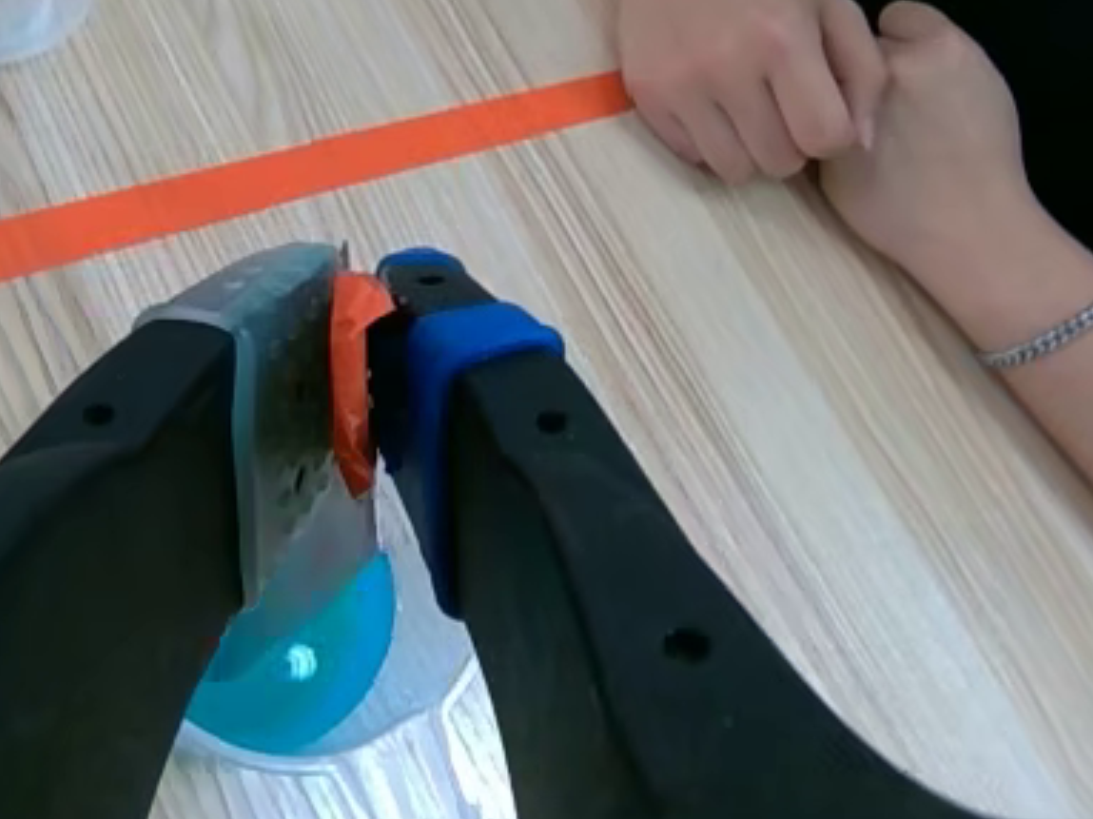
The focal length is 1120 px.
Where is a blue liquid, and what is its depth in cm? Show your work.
Pixel: (272, 711)
Edges: (223, 737), (396, 611)
Size in the image = sqrt((396 - 223)^2 + (737 - 611)^2) = 214 px
True size ≈ 5.4 cm
Depth = focal length * true size / size in the image = 1120 * 5.4 / 214 = 28.3 cm
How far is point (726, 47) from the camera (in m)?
0.428
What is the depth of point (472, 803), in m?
0.317
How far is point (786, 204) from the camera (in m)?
0.480
